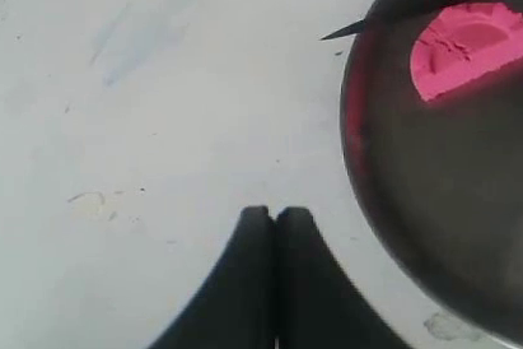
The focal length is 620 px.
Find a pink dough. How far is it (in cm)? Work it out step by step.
Location: (470, 41)
Opposite edges: (410, 66), (521, 16)
Span in pixels = √((521 - 410)² + (66 - 16)²) = 122 px
Actual span ≈ 6.4 cm
Distance = focal length × actual span / span in pixels = 620 × 6.4 / 122 = 32.5 cm
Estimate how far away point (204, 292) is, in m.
0.086
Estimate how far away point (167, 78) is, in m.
0.453
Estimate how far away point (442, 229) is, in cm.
32.6
